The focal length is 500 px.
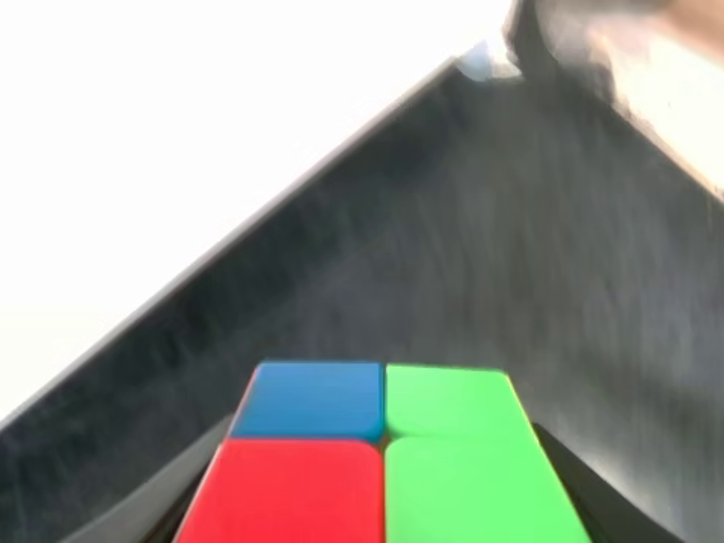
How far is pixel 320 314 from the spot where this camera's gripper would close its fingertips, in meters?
0.271

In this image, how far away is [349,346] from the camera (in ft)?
1.178

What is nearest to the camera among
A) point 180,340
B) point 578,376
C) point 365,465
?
point 365,465

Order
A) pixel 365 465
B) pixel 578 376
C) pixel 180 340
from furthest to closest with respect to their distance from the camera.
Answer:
pixel 180 340, pixel 578 376, pixel 365 465

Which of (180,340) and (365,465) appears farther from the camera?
(180,340)

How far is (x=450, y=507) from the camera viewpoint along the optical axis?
0.062m

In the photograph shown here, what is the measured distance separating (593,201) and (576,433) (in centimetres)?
17.0

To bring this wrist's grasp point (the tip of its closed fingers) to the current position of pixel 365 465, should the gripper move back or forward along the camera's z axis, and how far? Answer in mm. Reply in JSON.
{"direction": "back", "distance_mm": 29}

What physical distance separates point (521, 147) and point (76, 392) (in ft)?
1.261

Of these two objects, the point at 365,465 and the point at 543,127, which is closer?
the point at 365,465

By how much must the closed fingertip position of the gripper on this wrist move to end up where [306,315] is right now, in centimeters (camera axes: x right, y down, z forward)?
(-4.6, 0.2, 27.0)

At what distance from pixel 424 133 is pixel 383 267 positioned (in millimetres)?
116

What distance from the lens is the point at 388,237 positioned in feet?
1.237

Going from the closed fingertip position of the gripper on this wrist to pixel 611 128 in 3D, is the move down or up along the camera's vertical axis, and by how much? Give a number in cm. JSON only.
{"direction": "up", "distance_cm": 14.3}

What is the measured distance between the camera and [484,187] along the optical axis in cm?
37.8

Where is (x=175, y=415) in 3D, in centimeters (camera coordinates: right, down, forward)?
(-13.3, 10.4, 36.0)

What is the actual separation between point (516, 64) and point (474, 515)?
413 millimetres

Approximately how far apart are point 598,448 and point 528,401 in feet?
0.174

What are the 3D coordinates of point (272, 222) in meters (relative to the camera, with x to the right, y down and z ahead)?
(-0.070, -0.038, 0.391)

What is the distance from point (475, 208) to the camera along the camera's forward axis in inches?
14.74

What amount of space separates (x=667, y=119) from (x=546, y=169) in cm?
10.4

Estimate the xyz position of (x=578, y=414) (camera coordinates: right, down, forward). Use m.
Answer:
(0.147, 0.097, 0.326)

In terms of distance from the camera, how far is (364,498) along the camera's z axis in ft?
0.205

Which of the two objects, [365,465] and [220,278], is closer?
[365,465]

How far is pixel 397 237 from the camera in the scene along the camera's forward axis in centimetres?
37.6

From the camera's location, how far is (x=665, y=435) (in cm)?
31.5

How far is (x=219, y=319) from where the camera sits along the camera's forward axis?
0.376 metres
